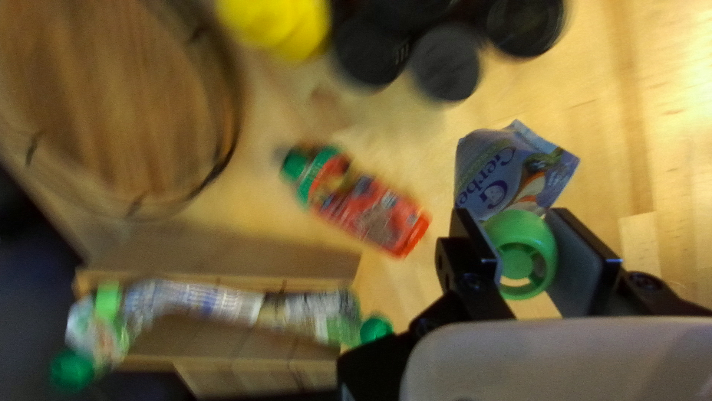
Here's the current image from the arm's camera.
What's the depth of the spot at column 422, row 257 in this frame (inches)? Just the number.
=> 16.3
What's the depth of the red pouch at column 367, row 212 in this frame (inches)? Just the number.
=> 14.6
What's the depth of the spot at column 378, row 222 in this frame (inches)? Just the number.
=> 14.5
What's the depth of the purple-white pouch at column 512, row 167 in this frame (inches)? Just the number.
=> 7.0
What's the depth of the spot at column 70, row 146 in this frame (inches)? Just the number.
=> 15.8
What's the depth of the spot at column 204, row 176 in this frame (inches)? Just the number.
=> 15.3
